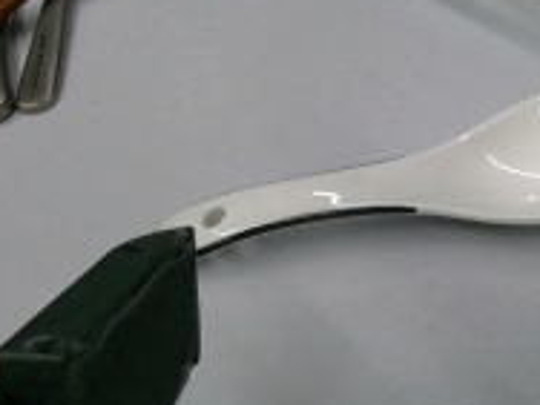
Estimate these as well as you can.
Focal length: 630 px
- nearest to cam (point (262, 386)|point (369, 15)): point (262, 386)
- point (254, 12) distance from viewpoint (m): 0.235
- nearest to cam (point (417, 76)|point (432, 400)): point (432, 400)
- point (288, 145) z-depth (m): 0.185
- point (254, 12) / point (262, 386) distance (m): 0.147
